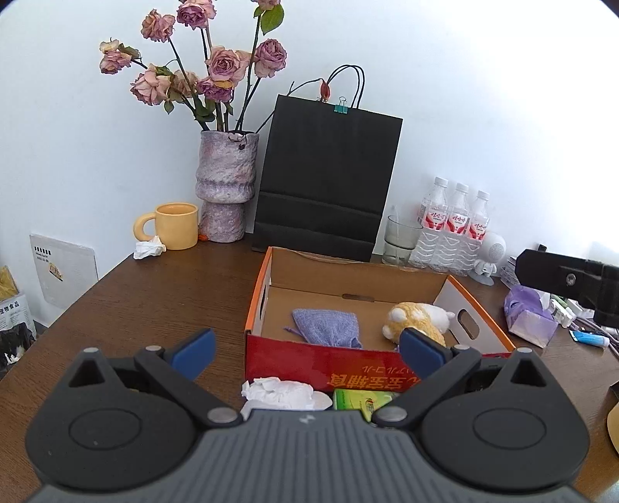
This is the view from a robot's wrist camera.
1. Does the cardboard box at (480, 309) lie beyond 20 cm of the camera?
Yes.
2. Which lies at the greater depth: the lilac knitted pouch at (327, 327) or the yellow mug at (176, 224)?
yellow mug
3. Tell me how far into the scene the green packet at (361, 398) sits, measured from the camera. [cm] Digits only.
27.6
4. Give the range difference of the desk at (154, 305) relative to point (175, 397). [cm] Digits only.
32.0
5. depth from camera for the yellow-and-white plush toy at (419, 315)
[cm] Digits only.
36.9
6. Estimate the distance from the camera to the crumpled white tissue at (277, 391). [cm] Digits only.
25.7
